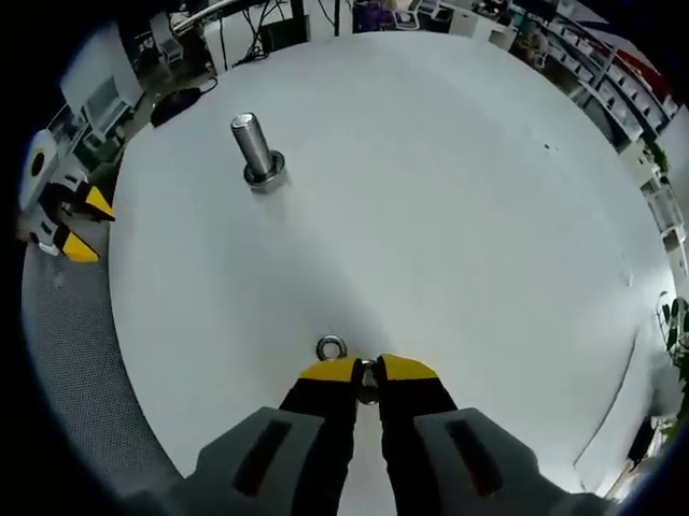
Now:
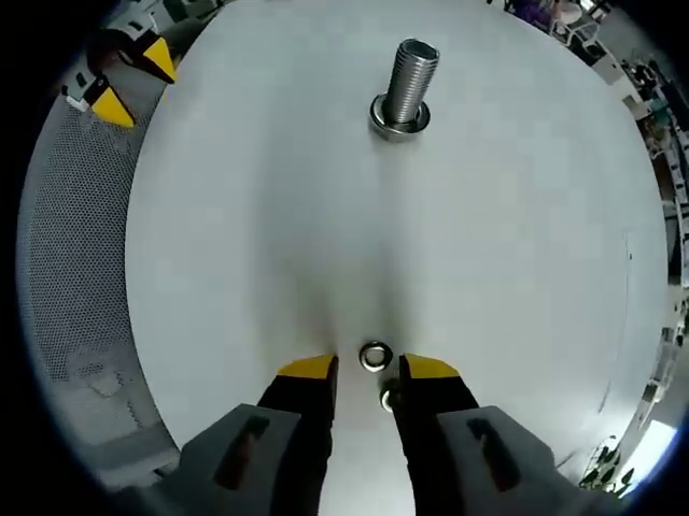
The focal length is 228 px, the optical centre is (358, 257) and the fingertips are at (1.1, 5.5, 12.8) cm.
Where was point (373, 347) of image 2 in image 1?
[326, 344]
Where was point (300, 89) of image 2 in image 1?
[199, 184]
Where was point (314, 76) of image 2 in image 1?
[205, 171]
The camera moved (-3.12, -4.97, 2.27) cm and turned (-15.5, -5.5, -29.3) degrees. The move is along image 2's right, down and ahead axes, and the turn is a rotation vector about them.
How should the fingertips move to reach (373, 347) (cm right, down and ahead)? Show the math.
Match in image 1: (326, 344)
Lens distortion: small
Corrected for the turn = (326, 344) rotated by (15.5, 5.5, 29.3) degrees = (327, 261)
Parallax in y = 261 - 347 = -86 px
Pixels from centre = 261 - 257 = 4 px
Depth = (focal length · move down - pixels from centre · move ahead) / parallax = (228 · (-4.97) - 4 · 2.27) / (-86) = (-1133.16 - 9.08) / (-86) = -1142.24 / (-86) = 13.3 cm
Right of the camera ≈ 0.9 cm
Down from the camera ≈ 5.6 cm
From the fingertips = (right, down, depth) - fingertips = (0.9, 5.6, 13.3) - (1.1, 5.5, 12.8) = (-0.2, 0.1, 0.5) cm
If I closed now, would that point be between the fingertips? maybe
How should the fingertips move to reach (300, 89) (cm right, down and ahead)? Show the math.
Match in image 1: (199, 184)
Lens distortion: too large to triangulate
Depth ≈ 13.3 cm
Right of the camera ≈ -4.3 cm
Down from the camera ≈ -12.7 cm
From the fingertips = (right, down, depth) - fingertips = (-4.3, -12.7, 13.3) - (1.1, 5.5, 12.8) = (-5.4, -18.2, 0.5) cm
If I closed now, would that point be between the fingertips? no
